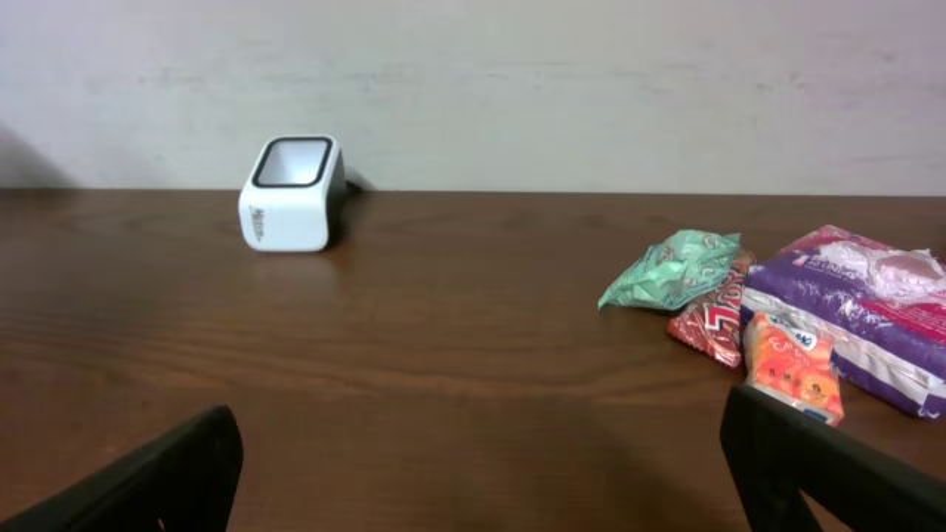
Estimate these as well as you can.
**Tell me how wide the teal packet at (682, 268) is. I need it in centimeters.**
5.2 centimetres.

**What is the true length of the teal packet at (682, 268), not its size in pixels (centimeters)?**
11.4 centimetres.

